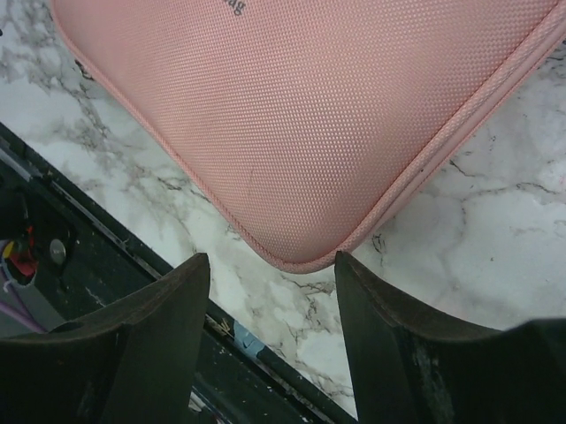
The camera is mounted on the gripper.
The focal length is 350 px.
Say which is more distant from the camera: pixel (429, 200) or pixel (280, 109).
pixel (429, 200)
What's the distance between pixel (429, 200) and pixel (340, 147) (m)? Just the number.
0.107
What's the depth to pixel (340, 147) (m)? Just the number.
0.137
